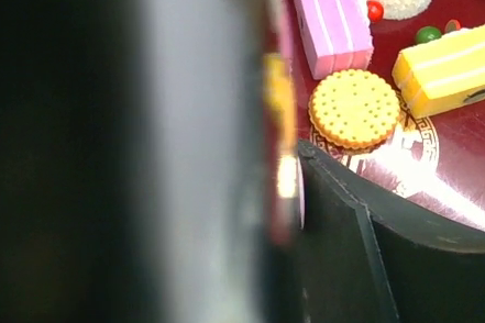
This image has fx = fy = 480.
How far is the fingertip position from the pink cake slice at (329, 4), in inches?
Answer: Around 6.6 in.
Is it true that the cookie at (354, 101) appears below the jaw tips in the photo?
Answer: No.
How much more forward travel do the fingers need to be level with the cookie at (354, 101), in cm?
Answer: Around 8.5 cm.
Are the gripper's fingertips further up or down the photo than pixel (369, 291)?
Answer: Up.
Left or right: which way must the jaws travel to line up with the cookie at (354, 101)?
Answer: Right.
